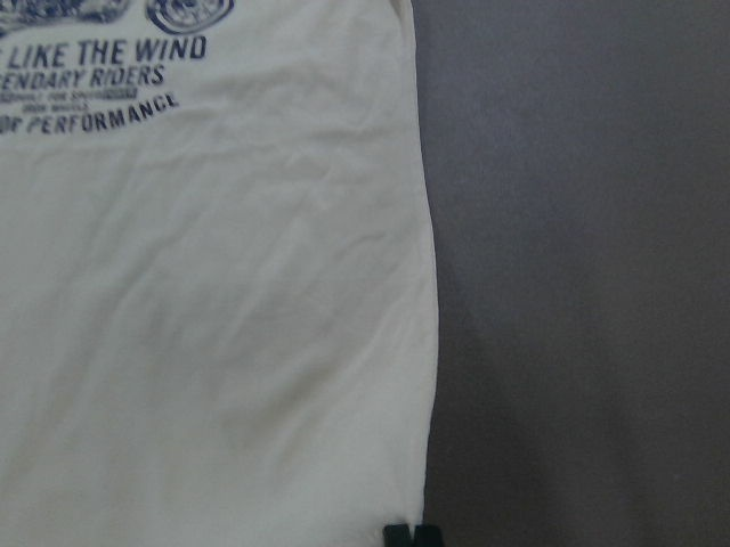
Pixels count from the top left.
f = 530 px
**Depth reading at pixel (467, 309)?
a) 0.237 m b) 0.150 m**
a)

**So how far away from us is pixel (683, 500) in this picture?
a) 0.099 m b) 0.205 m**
b)

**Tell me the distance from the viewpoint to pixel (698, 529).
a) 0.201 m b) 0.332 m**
a)

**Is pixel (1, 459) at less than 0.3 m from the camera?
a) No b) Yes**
b)

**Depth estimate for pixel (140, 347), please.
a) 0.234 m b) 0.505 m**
a)

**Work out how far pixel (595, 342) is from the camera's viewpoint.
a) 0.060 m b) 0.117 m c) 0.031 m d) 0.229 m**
d)

